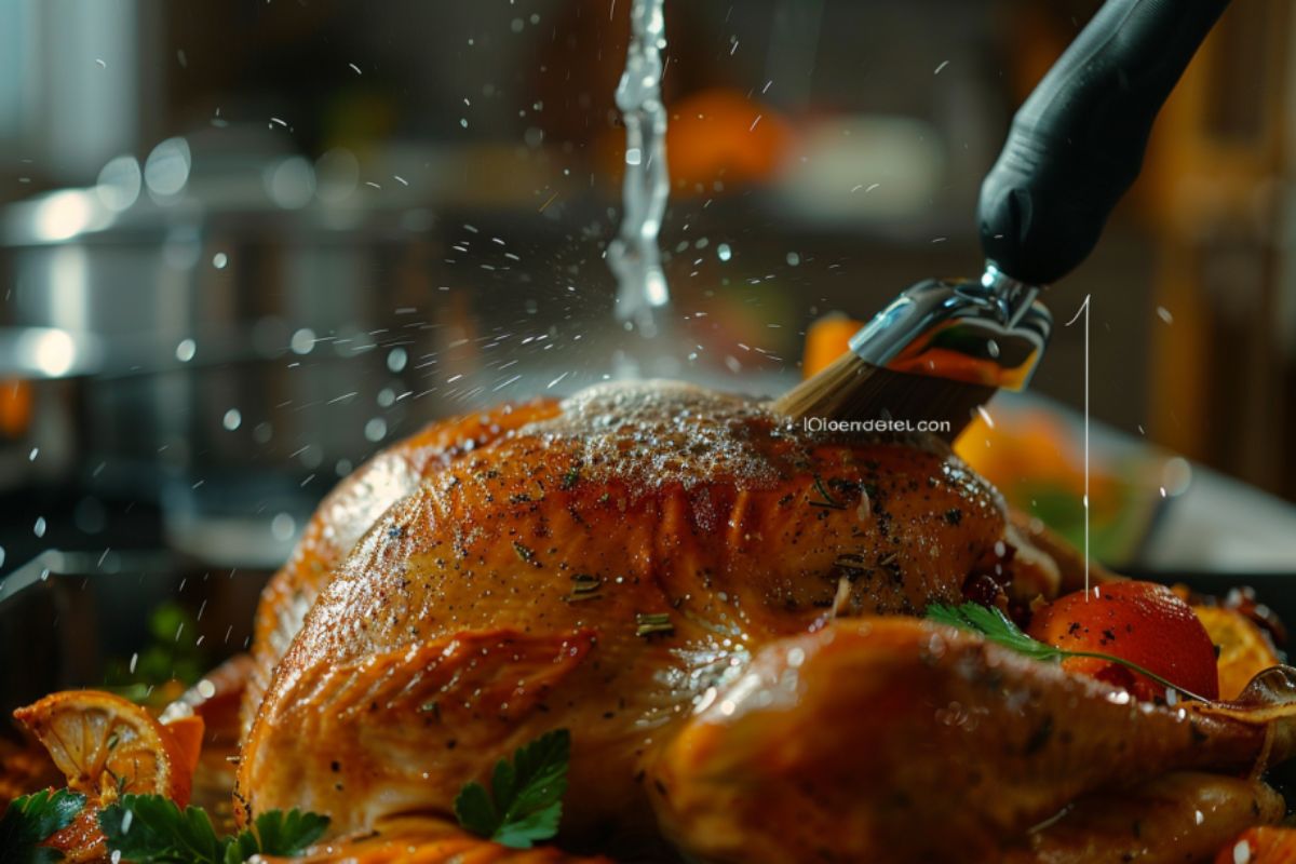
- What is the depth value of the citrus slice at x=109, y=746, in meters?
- The camera is 0.430 m from the citrus slice at x=109, y=746.
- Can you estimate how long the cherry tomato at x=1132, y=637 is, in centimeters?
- Estimated 3.8 cm.
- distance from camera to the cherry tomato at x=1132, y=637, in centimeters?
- Roughly 41.7 cm.
